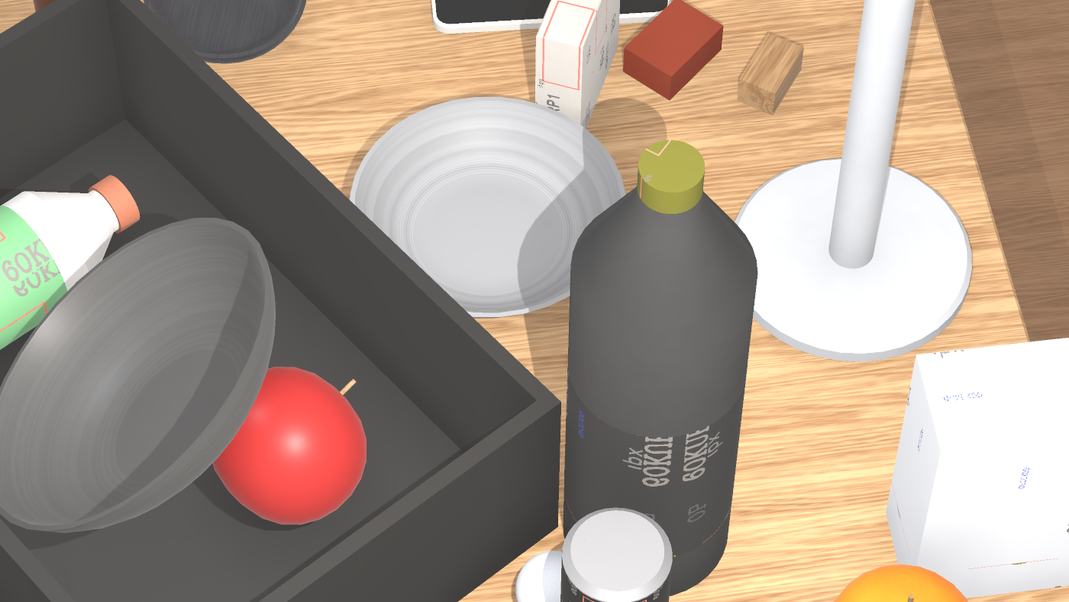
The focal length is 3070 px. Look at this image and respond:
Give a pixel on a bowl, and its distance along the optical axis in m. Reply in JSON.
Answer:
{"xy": [489, 199], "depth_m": 1.752}

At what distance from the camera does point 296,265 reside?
169.6cm

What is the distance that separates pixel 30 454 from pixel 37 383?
4.3cm

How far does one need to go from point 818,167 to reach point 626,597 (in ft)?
1.276

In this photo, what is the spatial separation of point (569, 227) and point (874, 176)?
7.45 inches

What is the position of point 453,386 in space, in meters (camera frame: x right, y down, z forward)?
(-0.043, 0.045, 1.611)

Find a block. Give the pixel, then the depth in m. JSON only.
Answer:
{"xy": [770, 74], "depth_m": 1.786}

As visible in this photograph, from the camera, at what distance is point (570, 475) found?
156.1 centimetres

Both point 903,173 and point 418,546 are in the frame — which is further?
point 903,173

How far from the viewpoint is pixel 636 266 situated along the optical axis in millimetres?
1402

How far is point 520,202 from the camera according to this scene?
175.1 cm

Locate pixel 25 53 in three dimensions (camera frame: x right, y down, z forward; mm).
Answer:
(-279, -136, 1681)

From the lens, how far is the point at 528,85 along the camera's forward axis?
1.806 m

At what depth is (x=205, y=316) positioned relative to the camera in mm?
1613

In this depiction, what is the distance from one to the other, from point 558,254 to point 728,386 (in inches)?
11.07

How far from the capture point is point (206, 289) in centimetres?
161.2

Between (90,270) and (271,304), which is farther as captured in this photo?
(90,270)

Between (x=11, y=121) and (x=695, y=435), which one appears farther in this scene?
(x=11, y=121)

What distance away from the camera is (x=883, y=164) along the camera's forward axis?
5.386 feet
